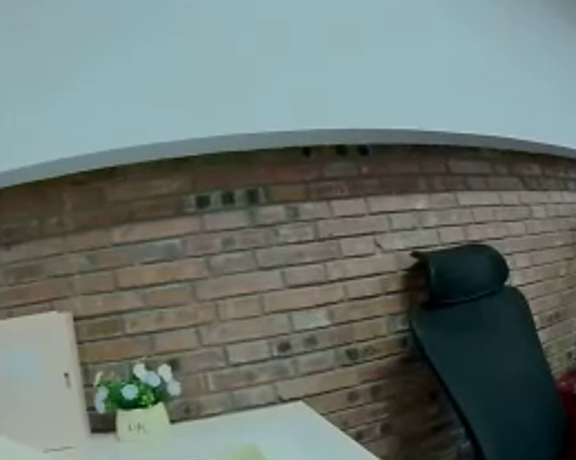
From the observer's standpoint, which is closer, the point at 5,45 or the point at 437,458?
the point at 5,45

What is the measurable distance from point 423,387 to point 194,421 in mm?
686

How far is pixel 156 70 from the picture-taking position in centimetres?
76.9

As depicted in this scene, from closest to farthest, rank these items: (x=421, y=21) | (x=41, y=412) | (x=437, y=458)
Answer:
(x=41, y=412) < (x=437, y=458) < (x=421, y=21)

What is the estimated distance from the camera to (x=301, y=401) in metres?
0.832

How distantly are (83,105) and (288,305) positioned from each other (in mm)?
715

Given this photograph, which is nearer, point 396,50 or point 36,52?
point 36,52

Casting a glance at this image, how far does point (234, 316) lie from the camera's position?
0.830 meters

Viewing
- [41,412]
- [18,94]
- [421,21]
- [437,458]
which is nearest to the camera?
[41,412]

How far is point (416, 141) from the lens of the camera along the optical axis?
1081 millimetres

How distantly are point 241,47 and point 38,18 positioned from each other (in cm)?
55.6

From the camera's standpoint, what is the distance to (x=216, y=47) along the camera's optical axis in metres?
0.836

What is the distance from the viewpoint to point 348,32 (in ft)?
3.251

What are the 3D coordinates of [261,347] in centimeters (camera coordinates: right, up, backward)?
(-6.0, -30.0, -83.1)

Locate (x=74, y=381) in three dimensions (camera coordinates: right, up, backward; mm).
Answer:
(-460, -327, -585)

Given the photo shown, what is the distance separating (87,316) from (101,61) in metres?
0.650

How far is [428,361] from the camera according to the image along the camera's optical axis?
75.6 centimetres

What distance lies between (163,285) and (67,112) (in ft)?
1.596

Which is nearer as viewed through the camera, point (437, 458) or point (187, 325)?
point (187, 325)

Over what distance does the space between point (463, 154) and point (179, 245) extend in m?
1.035

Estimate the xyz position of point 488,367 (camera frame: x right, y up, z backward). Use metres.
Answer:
(0.524, -0.319, -0.795)

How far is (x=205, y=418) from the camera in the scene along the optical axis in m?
0.732

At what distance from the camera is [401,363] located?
950mm
